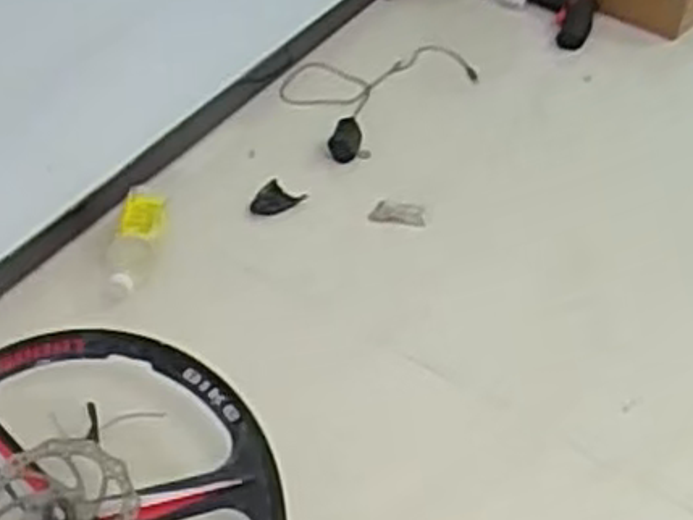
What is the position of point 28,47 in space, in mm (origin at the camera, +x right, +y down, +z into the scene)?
(-343, -231, 1148)

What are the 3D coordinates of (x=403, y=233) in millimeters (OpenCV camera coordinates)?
(72, -35, 1465)

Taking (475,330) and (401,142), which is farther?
(401,142)

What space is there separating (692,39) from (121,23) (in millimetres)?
908

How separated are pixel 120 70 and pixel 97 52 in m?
0.075

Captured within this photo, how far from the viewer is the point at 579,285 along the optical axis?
54.84 inches

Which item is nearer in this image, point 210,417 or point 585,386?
point 210,417

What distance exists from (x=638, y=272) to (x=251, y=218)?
19.14 inches

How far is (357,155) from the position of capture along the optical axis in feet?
5.133

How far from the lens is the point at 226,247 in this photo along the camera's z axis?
1402 mm

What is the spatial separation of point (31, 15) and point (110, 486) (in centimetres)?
49.2

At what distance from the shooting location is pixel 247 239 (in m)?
1.432

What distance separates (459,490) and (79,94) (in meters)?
0.635

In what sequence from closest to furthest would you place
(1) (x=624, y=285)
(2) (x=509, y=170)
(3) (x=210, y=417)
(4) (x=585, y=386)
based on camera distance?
(3) (x=210, y=417) → (4) (x=585, y=386) → (1) (x=624, y=285) → (2) (x=509, y=170)

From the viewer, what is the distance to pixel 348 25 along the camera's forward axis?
179.9 centimetres

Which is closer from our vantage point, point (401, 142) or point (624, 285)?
point (624, 285)

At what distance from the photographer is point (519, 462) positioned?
118.4 centimetres

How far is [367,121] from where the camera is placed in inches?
64.59

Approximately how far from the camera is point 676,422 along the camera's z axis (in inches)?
48.03

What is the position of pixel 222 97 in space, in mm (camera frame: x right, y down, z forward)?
(-184, -241, 1614)

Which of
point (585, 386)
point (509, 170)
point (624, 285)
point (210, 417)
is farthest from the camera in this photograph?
point (509, 170)

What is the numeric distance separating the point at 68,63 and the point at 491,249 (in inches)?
22.99

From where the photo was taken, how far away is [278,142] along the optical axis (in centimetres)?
155.1
